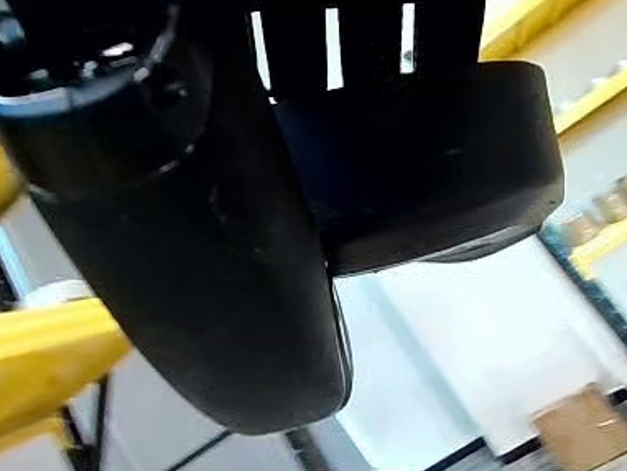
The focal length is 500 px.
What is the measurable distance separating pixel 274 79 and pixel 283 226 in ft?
0.141

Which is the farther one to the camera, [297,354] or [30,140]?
[297,354]

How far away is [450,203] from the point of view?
3.79 inches

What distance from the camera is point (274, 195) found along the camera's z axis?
68mm

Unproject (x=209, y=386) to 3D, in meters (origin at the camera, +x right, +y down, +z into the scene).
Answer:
(-0.017, 0.024, 0.082)

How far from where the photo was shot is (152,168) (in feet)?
0.189

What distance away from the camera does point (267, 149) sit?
6.5cm

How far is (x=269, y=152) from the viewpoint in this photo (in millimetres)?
65

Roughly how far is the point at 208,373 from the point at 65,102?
48 mm

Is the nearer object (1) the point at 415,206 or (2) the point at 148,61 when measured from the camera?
(2) the point at 148,61

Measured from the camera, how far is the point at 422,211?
3.79 inches

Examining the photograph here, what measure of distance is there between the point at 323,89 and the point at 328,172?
0.019 metres

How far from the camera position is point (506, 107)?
3.88 inches

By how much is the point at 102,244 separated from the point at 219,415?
0.039 meters

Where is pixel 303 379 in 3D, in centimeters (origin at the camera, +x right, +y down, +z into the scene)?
(-0.2, 2.4, 8.7)

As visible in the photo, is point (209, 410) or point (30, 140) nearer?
point (30, 140)

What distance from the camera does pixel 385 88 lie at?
98mm

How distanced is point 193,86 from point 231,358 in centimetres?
4.5

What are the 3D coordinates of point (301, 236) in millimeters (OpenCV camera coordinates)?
(-2, 0, 75)

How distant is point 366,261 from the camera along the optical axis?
98 millimetres

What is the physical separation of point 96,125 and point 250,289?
3.2 cm
